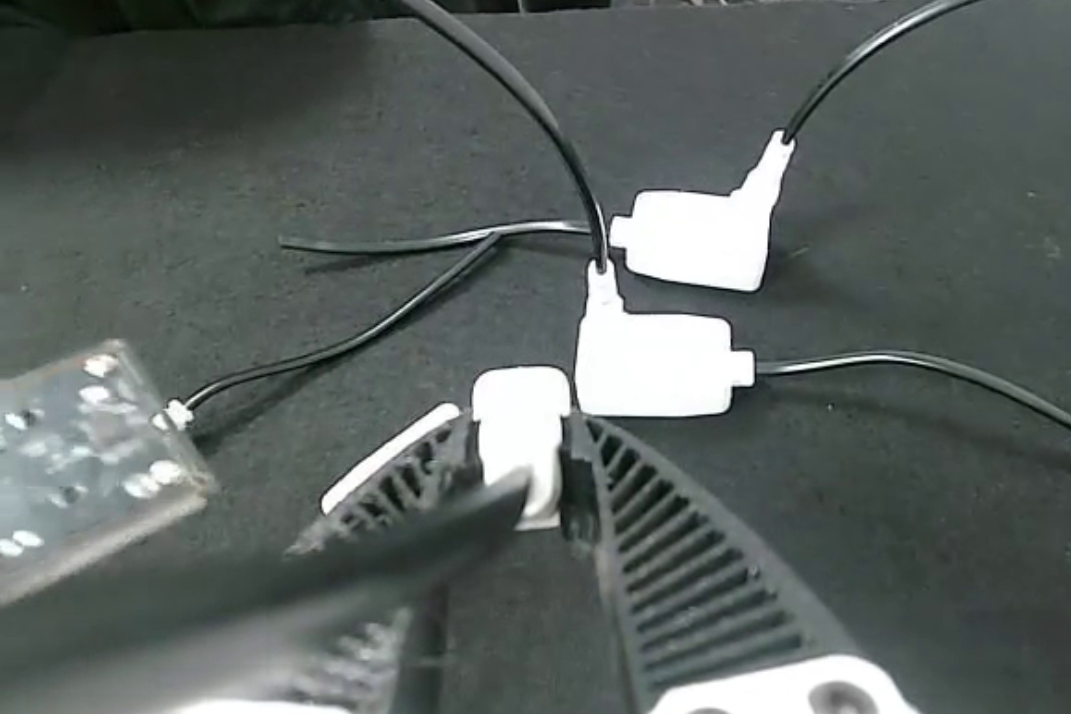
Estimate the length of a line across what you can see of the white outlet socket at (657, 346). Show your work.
True size ~ 5.6 cm
Edges: (577, 337), (754, 357)
Size in pixels = sqrt((754 - 577)**2 + (357 - 337)**2) = 178 px
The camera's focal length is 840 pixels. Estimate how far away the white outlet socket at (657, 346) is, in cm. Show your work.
Distance = focal length * true size / size in pixels = 840 * 5.6 / 178 = 26.4 cm
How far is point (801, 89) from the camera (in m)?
0.358
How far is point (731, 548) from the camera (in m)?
0.099
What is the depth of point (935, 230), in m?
0.305
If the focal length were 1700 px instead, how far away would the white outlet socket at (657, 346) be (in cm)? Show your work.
Distance = focal length * true size / size in pixels = 1700 * 5.6 / 178 = 53.5 cm
